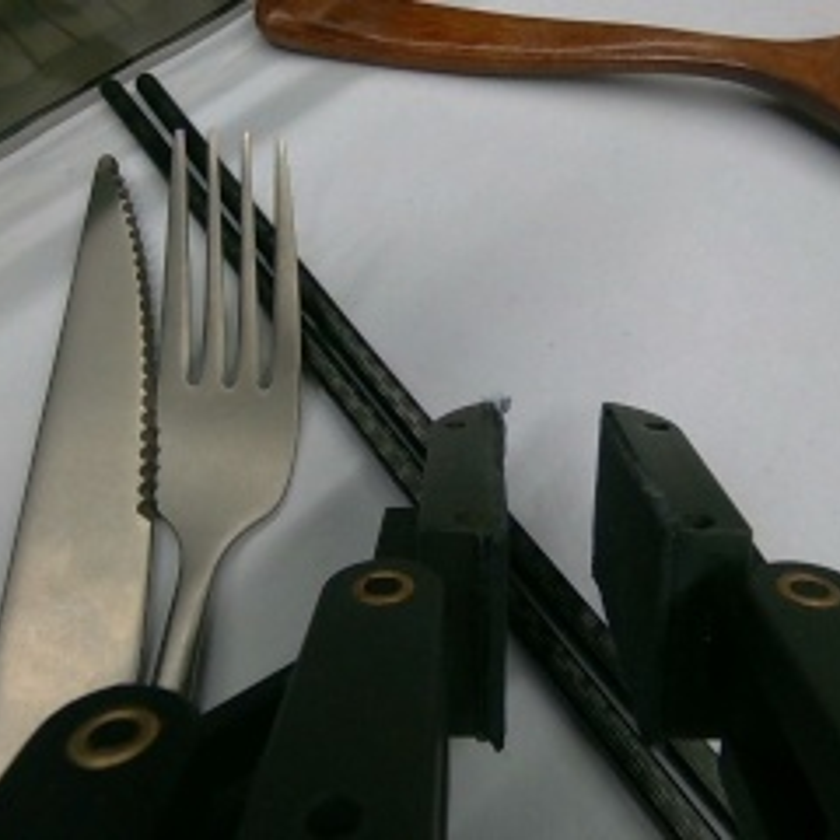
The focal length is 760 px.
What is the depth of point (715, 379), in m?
0.143
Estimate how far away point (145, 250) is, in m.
0.145
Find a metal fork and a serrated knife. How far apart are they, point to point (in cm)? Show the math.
Metal fork: at (229, 411), depth ≈ 13.1 cm
Serrated knife: at (68, 638), depth ≈ 11.3 cm
Difference in the image plane ≈ 3.9 cm
Depth difference = 13.1 − 11.3 = 1.8 cm
Straight-line distance = √(difference in the image plane² + depth difference²) = √(3.9² + 1.8²) = 4.3 cm
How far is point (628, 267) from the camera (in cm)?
15.1
